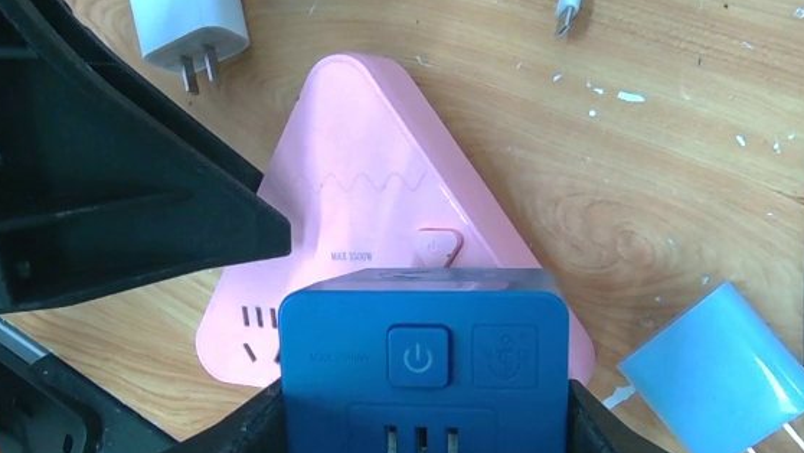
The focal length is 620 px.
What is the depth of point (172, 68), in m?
0.262
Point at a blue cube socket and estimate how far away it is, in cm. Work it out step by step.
Position in the image: (422, 351)
Edges: (287, 415), (565, 420)
Apparent size = sqrt((565 - 287)**2 + (420 - 415)**2) = 278 px
Actual size ~ 5.7 cm
Distance = focal length * actual size / apparent size = 620 * 5.7 / 278 = 12.7 cm
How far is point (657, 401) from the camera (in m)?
0.186
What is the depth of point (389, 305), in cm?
12.3
